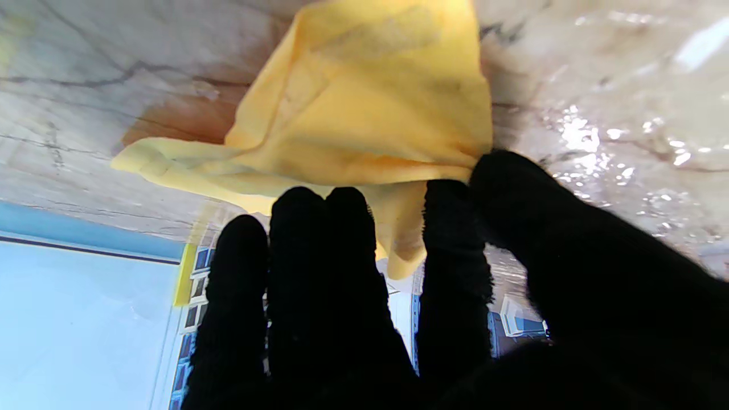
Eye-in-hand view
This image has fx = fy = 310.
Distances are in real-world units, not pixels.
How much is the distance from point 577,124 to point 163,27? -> I'd say 10.3 cm.
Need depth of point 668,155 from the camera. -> Maybe 8.8 cm.
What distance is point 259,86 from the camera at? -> 8.3 cm, roughly.
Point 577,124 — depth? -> Maybe 8.1 cm.
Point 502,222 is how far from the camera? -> Point 502,222 sits about 7.2 cm away.
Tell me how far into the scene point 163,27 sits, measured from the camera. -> Looks like 6.8 cm.
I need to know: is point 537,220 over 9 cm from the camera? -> No.
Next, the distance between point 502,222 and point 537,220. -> Straight line: 0.9 cm.
